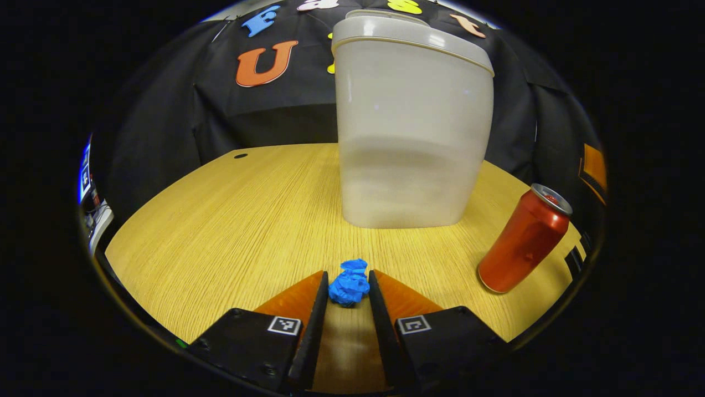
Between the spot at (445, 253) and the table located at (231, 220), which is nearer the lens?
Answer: The spot at (445, 253) is closer.
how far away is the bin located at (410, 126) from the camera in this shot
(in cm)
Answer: 14.5 cm or so.
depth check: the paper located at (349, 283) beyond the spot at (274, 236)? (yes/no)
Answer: No
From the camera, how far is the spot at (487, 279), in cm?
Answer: That's 11.6 cm.
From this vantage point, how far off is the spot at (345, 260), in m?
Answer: About 0.165 m from the camera.
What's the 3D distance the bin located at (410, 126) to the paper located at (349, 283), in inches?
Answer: I'd say 6.3 in.
